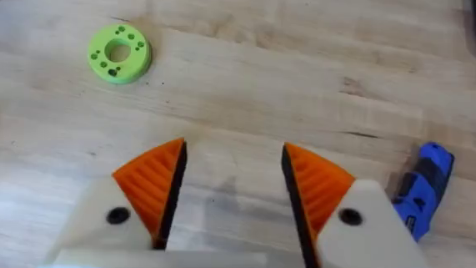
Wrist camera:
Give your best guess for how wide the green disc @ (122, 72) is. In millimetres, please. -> Close to 92 millimetres.
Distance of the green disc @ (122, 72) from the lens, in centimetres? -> Depth: 43.7 centimetres.
